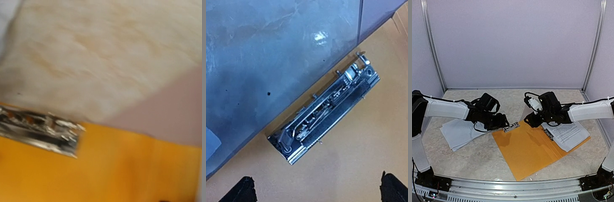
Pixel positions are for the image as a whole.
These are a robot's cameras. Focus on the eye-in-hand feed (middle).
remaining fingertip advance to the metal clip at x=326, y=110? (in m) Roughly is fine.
0.06 meters
